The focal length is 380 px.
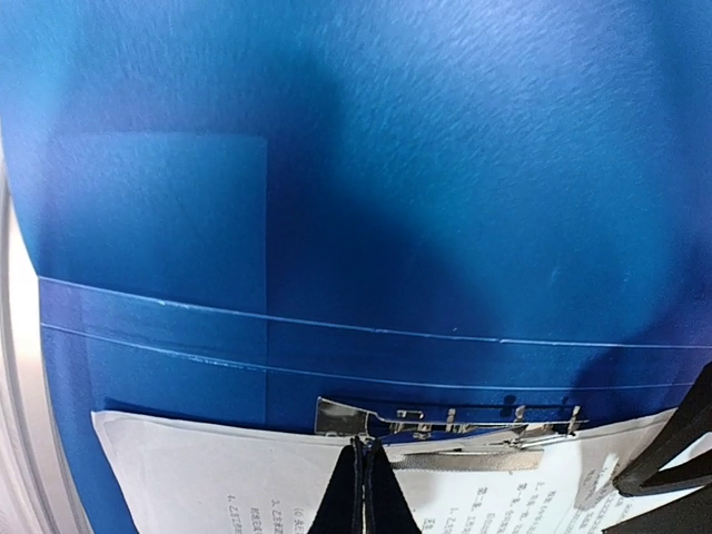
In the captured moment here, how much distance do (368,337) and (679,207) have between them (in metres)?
0.12

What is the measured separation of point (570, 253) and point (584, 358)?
40 mm

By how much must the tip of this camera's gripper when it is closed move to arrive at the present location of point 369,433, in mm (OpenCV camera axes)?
(3, 3, 24)

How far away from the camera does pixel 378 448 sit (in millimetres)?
88

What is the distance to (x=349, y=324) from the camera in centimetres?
10.9

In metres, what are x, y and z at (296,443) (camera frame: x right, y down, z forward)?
(-0.021, 0.061, 0.119)

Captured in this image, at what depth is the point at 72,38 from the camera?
87 mm

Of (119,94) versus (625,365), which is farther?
(625,365)

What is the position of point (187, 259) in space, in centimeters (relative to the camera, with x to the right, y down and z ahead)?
(-5.0, -0.2, 10.4)

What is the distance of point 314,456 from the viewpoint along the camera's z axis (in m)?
0.12

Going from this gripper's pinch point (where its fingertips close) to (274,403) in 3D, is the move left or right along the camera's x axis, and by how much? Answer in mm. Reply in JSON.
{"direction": "left", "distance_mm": 28}

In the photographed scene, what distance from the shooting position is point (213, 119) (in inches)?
3.84

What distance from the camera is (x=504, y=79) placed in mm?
94

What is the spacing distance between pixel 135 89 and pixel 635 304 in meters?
0.18

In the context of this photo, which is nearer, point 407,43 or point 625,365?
point 407,43

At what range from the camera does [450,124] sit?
0.10 meters

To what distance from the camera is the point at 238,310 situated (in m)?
0.11

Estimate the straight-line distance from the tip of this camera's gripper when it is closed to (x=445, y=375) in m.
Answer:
0.04

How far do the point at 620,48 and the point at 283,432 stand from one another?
171 millimetres

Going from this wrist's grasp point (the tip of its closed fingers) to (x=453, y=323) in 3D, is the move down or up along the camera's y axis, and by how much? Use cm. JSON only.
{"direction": "up", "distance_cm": 3.6}

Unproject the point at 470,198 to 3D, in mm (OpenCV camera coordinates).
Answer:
(31, -19, 101)

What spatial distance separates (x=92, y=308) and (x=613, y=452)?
21.2cm

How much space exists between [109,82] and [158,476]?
151mm

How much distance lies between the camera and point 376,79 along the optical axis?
95 mm

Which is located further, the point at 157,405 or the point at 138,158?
the point at 157,405
